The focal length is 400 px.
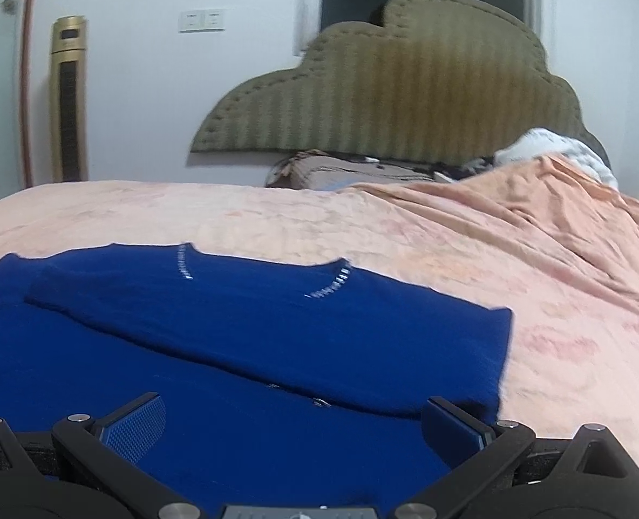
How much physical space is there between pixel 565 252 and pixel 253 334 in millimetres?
439

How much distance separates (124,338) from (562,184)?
79.1 centimetres

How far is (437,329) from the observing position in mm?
319

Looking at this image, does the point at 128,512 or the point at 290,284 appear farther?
the point at 290,284

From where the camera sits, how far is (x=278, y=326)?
0.32 m

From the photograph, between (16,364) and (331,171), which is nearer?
(16,364)

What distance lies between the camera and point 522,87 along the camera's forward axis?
1551 mm

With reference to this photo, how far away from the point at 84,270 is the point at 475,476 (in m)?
0.41

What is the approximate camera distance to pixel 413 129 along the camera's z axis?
1.56 metres

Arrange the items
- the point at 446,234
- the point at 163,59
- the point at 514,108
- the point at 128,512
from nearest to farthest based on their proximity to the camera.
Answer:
the point at 128,512, the point at 446,234, the point at 163,59, the point at 514,108

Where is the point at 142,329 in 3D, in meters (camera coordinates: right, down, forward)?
(-0.134, 0.051, 0.281)

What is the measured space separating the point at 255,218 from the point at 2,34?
55.92 inches

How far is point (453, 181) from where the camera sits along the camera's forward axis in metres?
1.22

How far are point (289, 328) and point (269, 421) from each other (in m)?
0.10

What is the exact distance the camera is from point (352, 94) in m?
1.47

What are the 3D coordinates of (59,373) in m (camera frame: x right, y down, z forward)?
(-0.179, 0.075, 0.227)

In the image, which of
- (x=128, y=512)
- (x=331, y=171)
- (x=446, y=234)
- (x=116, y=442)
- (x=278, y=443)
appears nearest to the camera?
(x=128, y=512)

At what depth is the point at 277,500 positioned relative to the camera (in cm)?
16.6

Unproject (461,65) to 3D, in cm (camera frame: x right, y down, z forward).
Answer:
(59.4, -82.5, 147.6)

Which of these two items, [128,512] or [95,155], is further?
[95,155]

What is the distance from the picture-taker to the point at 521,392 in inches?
10.10

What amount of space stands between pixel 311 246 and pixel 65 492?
1.470 ft

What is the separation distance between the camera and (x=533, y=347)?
1.022 feet
